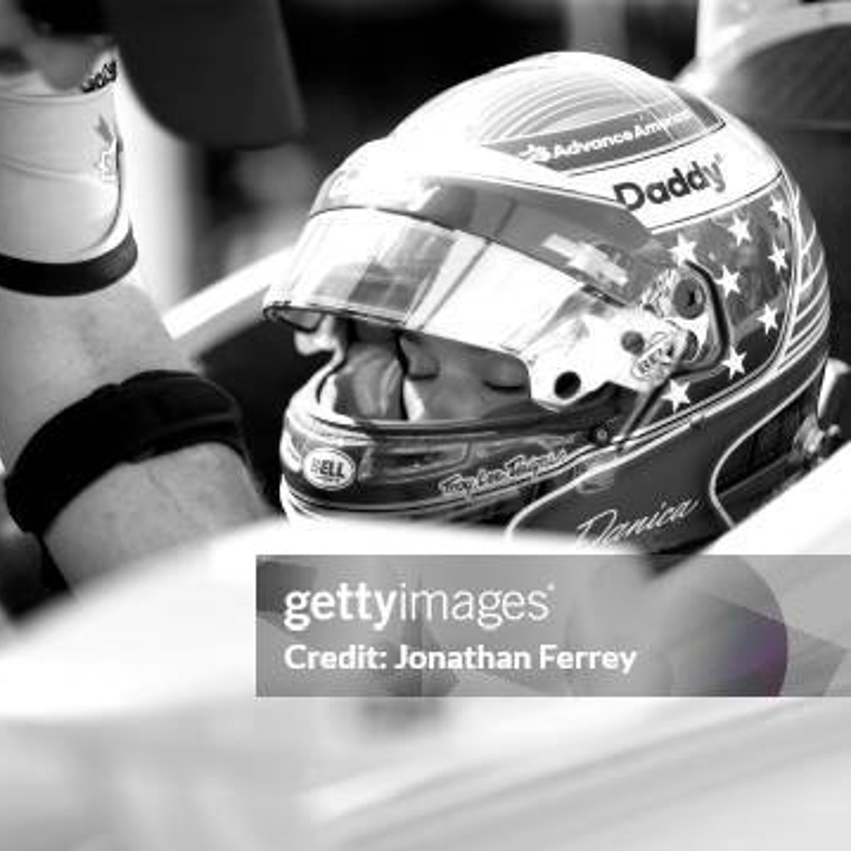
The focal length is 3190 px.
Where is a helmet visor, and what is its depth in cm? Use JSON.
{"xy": [470, 304], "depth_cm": 175.8}
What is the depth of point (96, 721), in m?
1.280
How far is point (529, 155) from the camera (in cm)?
178.2
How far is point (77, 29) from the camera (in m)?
1.560
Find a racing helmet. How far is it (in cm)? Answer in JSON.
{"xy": [560, 314], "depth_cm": 175.7}
